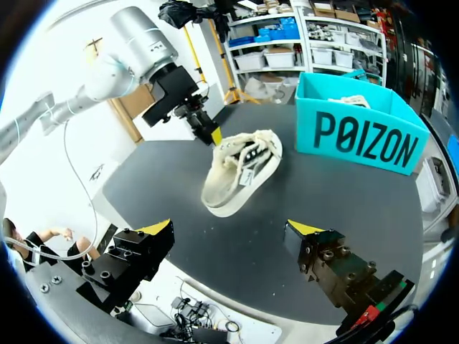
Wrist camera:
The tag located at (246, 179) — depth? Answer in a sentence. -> From where the picture was taken, the tag located at (246, 179) is about 30.8 cm away.
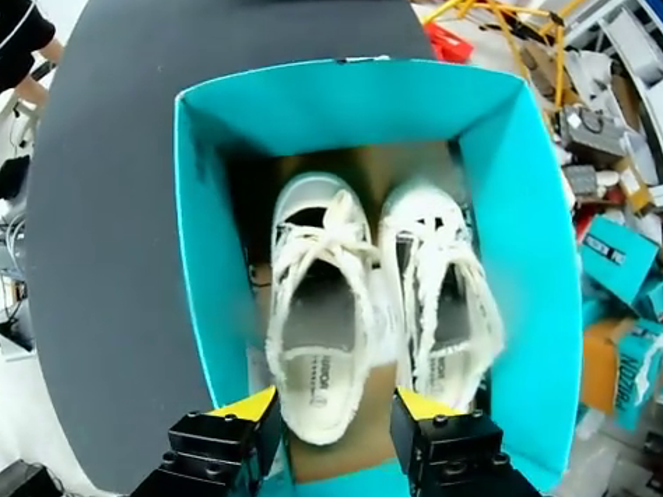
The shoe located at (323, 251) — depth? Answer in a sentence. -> From where the picture was taken, the shoe located at (323, 251) is about 23.4 cm away.
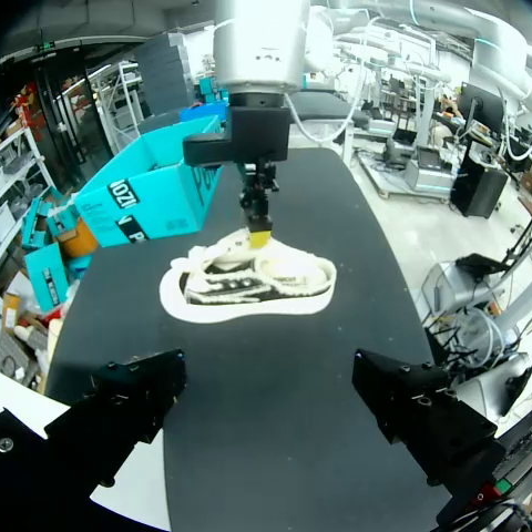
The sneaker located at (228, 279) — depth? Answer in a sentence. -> From where the picture was taken, the sneaker located at (228, 279) is about 32.7 cm away.
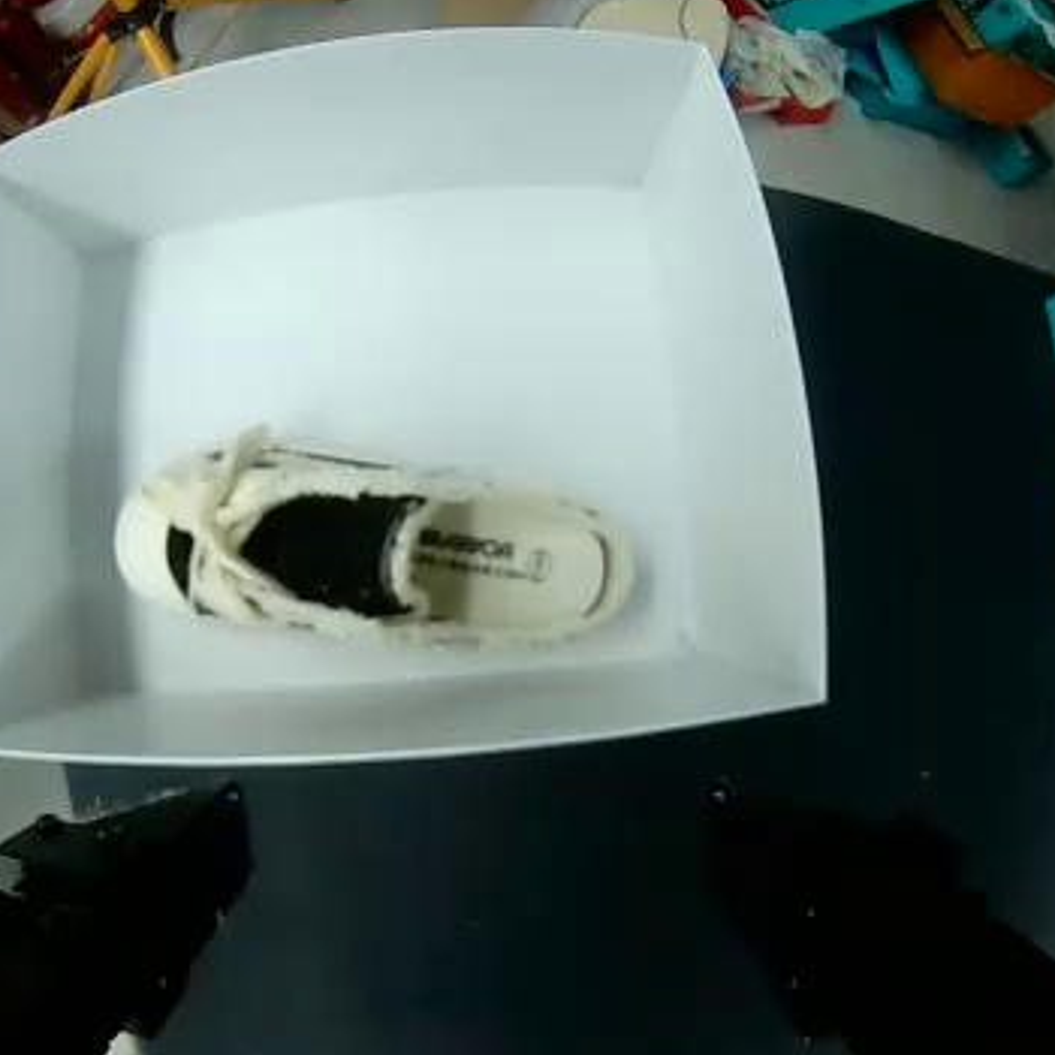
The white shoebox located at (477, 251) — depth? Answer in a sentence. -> From where the picture was taken, the white shoebox located at (477, 251) is about 34.0 cm away.
